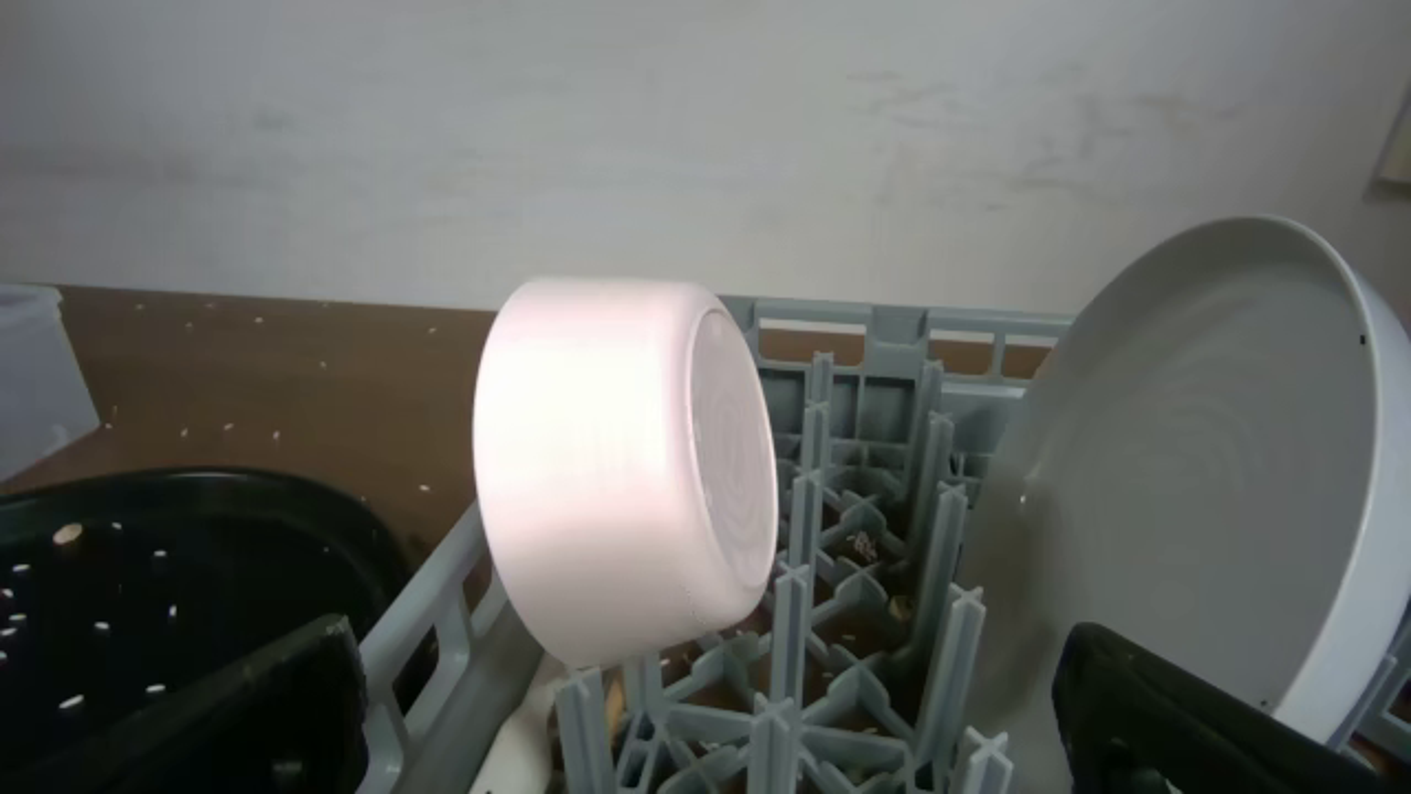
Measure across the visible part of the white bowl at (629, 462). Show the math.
True size ≈ 9.1 cm
Opposite edges: (609, 281), (640, 653)
Apparent size = √((640 - 609)² + (653 - 281)²) = 373 px
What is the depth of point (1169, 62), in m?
0.493
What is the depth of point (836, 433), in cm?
44.2
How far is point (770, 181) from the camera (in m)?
0.583
